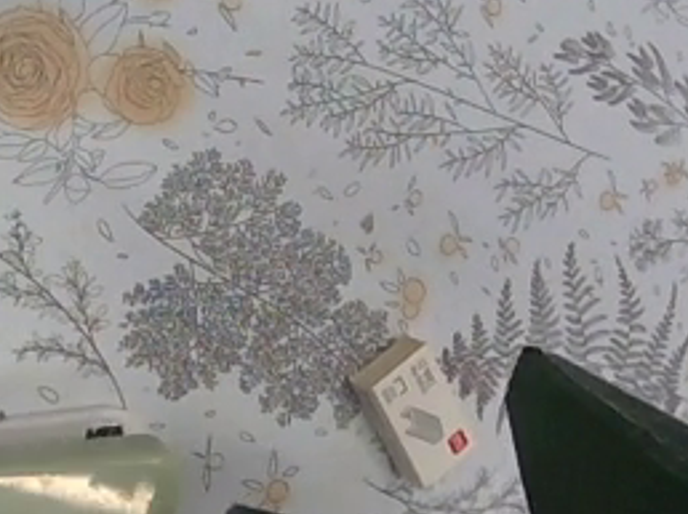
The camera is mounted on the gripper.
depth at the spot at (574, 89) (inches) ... 18
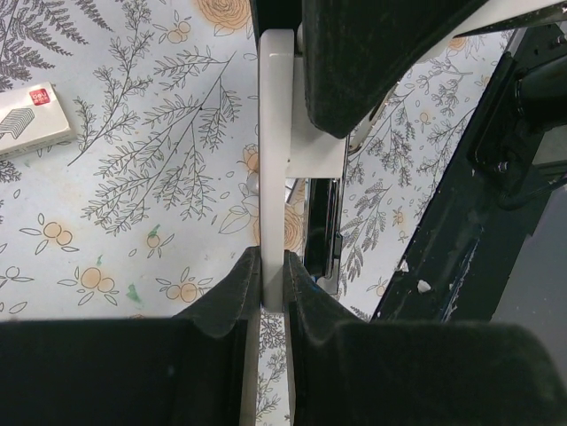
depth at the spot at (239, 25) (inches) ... 10
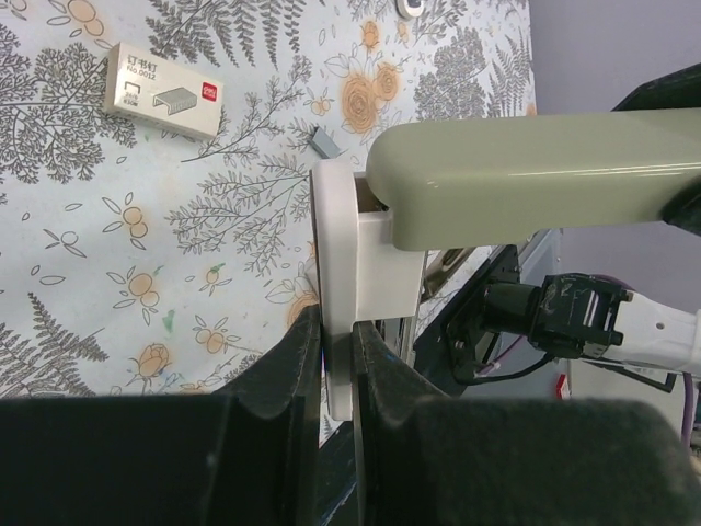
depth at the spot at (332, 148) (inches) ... 12
